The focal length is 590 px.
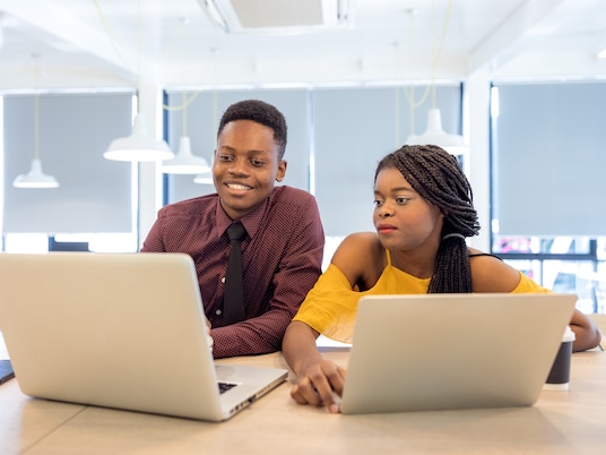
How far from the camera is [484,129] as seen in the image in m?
6.16

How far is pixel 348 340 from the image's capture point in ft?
5.14

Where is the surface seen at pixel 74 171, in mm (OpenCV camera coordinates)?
(-2559, -625, 6570)

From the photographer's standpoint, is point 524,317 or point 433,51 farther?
point 433,51

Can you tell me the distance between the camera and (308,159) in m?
6.46

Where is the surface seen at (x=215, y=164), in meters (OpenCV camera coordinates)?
(-0.28, -0.20, 1.87)

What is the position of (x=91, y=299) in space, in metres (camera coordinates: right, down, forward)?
(-0.32, 0.11, 0.90)

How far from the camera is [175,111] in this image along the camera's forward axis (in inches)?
261

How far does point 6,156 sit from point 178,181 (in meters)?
2.04

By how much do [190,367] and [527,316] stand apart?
526 mm

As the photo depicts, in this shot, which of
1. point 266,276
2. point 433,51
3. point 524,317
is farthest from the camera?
point 433,51

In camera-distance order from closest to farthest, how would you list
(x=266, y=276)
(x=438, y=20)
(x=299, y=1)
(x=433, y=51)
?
(x=266, y=276), (x=299, y=1), (x=438, y=20), (x=433, y=51)

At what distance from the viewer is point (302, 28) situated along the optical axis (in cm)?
309

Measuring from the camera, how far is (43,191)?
260 inches

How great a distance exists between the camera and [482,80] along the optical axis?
6181 mm

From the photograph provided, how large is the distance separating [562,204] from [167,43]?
4.26 metres

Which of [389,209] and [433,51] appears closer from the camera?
[389,209]

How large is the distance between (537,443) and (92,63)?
20.0 feet

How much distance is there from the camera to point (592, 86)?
20.3 feet

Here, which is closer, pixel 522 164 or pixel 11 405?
pixel 11 405

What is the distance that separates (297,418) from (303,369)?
0.19m

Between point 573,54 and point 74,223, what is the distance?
18.3 ft

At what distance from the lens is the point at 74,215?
259 inches
